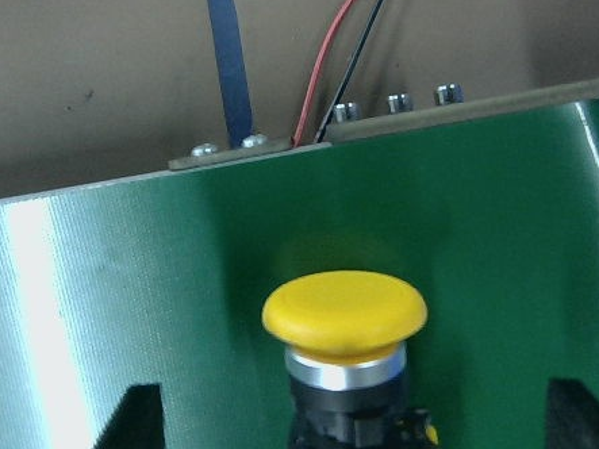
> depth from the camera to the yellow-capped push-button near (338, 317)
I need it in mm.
156 mm
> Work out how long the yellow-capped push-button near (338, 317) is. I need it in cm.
4.2 cm
